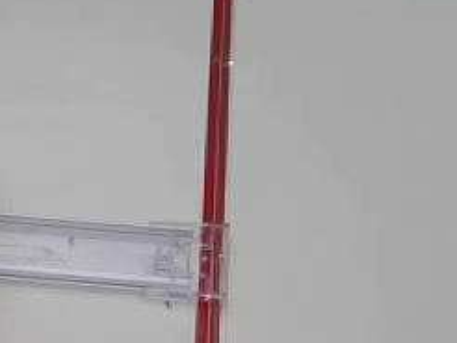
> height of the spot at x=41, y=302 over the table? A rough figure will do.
Approx. 0 centimeters.
